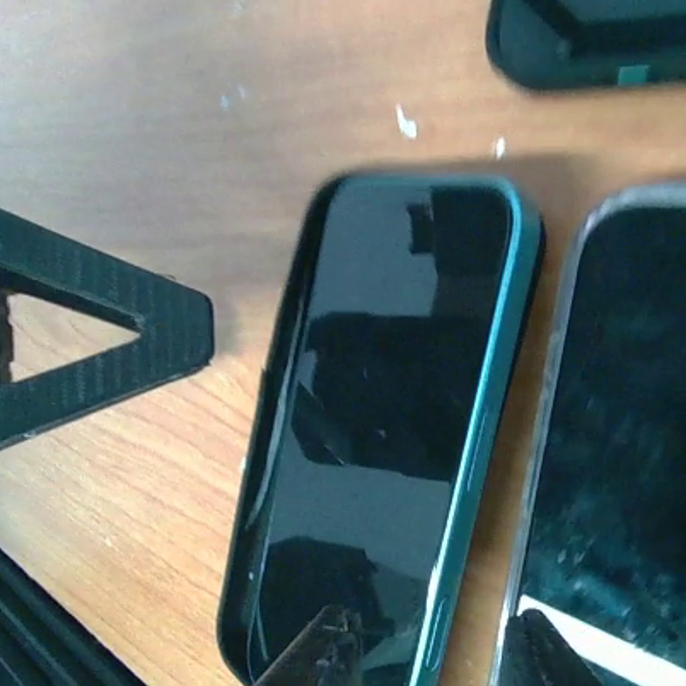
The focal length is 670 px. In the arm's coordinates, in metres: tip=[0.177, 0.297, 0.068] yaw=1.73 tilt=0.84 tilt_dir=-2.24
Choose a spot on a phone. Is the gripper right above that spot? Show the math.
Phone: pixel (405, 299)
Where the gripper would land: (586, 586)
Offset right in the image ≈ -0.042 m
Offset up in the image ≈ 0.066 m
Image right, in the arm's axes = (cos(yaw), sin(yaw)) = (cos(1.73), sin(1.73)) = (-0.159, 0.987)
Image up, in the arm's axes = (-sin(yaw), cos(yaw)) = (-0.987, -0.159)
Move = offset right × image right + offset up × image up = -0.042 × (-0.159, 0.987) + 0.066 × (-0.987, -0.159) = (-0.058, -0.052) m
Goal = tip + move = (0.177, 0.297) + (-0.058, -0.052) = (0.119, 0.245) m
Length of the move = √((-0.058)² + (-0.052)²) = 0.078 m
Lined up (within 0.02 m)? 0.078 ≥ 0.02, so no
